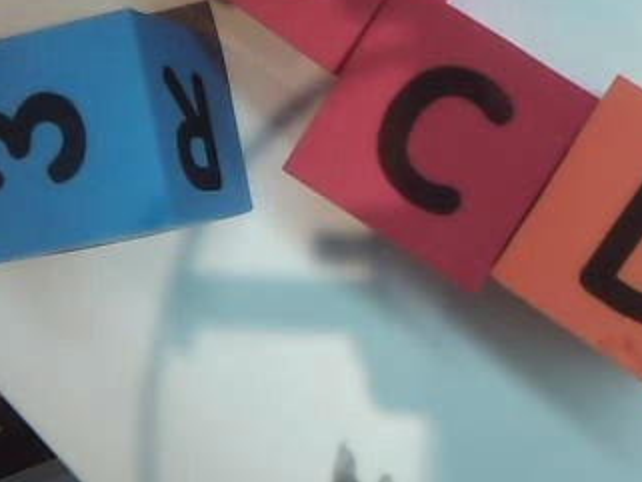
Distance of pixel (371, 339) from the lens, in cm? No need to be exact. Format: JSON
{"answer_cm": 25}
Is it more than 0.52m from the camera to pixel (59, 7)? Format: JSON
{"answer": false}
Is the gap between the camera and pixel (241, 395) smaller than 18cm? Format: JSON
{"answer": false}
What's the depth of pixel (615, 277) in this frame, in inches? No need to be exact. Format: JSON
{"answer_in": 7}
